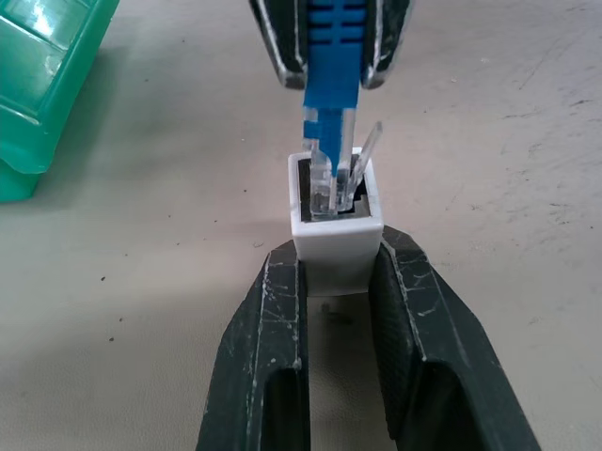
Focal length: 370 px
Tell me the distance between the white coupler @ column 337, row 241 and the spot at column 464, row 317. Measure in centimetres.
2.7

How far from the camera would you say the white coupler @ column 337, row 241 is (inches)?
3.0

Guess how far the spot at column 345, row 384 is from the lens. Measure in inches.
3.3

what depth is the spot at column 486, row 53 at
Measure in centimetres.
15.1

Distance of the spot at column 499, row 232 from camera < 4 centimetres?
Nope.

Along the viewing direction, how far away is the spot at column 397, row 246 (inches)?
3.2

